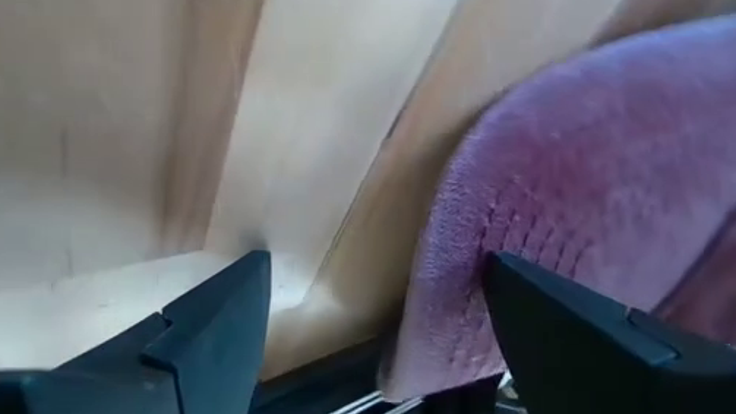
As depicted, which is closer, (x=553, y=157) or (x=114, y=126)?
(x=114, y=126)

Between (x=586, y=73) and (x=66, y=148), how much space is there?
109 millimetres

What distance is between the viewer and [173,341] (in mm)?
63

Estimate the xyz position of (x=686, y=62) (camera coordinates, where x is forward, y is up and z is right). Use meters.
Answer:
(0.120, 0.036, 0.079)

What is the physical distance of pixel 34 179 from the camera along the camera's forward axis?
0.065 meters

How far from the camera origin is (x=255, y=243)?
101mm

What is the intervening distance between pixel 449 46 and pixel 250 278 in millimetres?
57

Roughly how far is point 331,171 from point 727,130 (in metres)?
0.111

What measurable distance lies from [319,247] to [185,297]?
0.044 meters

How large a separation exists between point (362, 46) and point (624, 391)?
6.3cm

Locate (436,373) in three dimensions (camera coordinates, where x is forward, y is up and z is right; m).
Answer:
(0.144, -0.049, 0.020)

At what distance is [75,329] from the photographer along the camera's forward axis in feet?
0.302

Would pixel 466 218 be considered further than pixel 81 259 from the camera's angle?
Yes

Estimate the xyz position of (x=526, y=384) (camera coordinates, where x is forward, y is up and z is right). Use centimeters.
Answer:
(9.1, -3.3, 2.9)

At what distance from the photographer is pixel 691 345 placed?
67 mm

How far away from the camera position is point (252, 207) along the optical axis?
93 millimetres

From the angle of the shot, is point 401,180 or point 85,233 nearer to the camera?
point 85,233

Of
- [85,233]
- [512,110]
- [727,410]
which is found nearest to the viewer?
[727,410]

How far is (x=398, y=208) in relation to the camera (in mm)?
121

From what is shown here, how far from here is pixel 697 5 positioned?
12.3 centimetres

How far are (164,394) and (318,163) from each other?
5.2 centimetres

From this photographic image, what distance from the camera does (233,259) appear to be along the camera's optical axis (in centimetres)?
10.2

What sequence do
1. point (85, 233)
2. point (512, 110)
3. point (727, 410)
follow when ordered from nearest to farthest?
point (727, 410) → point (85, 233) → point (512, 110)
